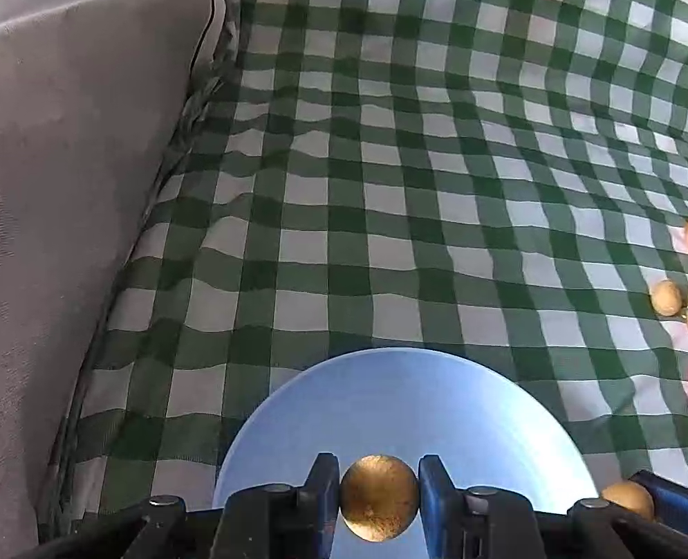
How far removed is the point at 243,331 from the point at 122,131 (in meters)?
0.14

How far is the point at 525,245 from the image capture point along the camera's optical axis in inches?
15.24

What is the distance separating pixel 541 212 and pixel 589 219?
0.05 m

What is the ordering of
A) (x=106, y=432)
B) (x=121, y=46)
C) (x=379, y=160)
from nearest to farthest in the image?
(x=106, y=432)
(x=121, y=46)
(x=379, y=160)

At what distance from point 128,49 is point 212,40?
15.7cm

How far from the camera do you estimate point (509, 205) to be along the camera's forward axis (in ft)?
1.36

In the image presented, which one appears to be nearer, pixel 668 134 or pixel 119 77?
pixel 119 77

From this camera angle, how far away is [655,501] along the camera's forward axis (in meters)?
0.16

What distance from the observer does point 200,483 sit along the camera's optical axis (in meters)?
0.23

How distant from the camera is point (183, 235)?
33.7 centimetres

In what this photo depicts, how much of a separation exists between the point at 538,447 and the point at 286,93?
38.3cm

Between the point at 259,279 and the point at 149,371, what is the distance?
9.3cm

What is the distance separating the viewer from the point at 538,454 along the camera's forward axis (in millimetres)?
255

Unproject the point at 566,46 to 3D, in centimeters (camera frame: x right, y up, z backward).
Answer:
(24.9, 27.9, -51.4)

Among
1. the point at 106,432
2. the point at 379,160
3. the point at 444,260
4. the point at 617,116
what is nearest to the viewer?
the point at 106,432

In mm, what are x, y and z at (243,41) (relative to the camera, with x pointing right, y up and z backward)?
(-109, 254, -497)

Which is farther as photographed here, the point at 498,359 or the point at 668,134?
the point at 668,134

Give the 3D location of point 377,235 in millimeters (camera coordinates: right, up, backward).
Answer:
(23, 32, -368)

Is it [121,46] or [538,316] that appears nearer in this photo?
[121,46]

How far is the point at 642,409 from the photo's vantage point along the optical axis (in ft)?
0.98

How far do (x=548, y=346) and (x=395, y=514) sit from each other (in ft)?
0.78

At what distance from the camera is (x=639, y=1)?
0.47 metres

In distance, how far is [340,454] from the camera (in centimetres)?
25.1
